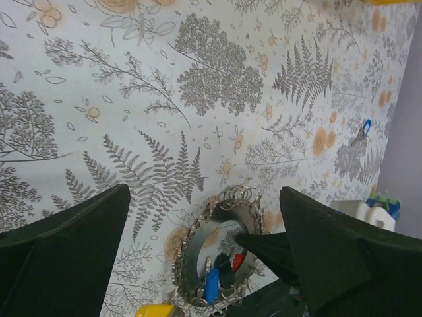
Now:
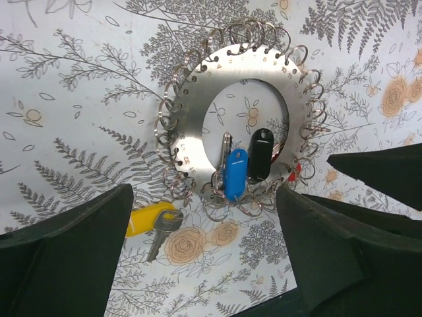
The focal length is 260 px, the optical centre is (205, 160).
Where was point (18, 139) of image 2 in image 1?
[77, 129]
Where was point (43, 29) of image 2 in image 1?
[118, 49]
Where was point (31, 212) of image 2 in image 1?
[68, 198]
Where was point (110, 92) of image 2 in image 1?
[152, 104]
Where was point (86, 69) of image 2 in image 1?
[139, 84]
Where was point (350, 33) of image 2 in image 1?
[298, 93]
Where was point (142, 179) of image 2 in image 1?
[159, 180]
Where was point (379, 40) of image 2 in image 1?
[312, 101]
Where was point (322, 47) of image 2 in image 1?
[283, 99]
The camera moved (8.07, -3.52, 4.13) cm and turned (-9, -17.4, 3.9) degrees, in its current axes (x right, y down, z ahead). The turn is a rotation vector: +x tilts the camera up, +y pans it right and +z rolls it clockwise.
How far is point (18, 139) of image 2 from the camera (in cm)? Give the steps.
In image 1: (77, 129)
Lens distortion: small
Corrected for the turn = (77, 129) rotated by (9, 17.4, -3.9) degrees = (160, 97)
Parallax in x = 160 - 18 = 142 px
Pixels from centre = 160 - 205 = -45 px
Depth = (focal length * move right - pixels from centre * move ahead) / parallax = (260 * 8.07 - (-45) * 4.13) / 142 = (2098.2 - (-185.85)) / 142 = 2284.05 / 142 = 16.1 cm
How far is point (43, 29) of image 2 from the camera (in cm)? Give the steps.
In image 1: (118, 49)
Lens distortion: small
Corrected for the turn = (118, 49) rotated by (9, 17.4, -3.9) degrees = (188, 9)
Parallax in x = 188 - 43 = 145 px
Pixels from centre = 188 - 205 = -17 px
Depth = (focal length * move right - pixels from centre * move ahead) / parallax = (260 * 8.07 - (-17) * 4.13) / 145 = (2098.2 - (-70.21)) / 145 = 2168.41 / 145 = 15.0 cm
